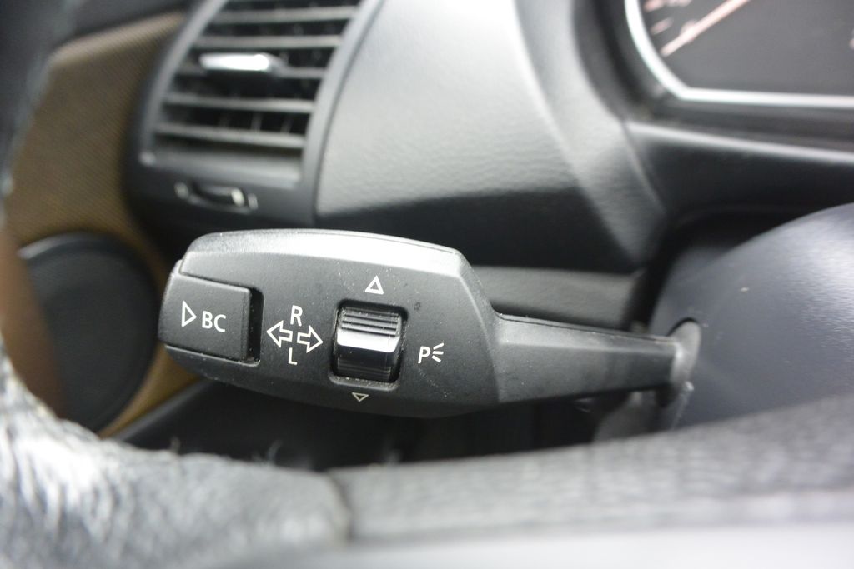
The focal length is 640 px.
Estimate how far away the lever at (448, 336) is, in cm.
14.7
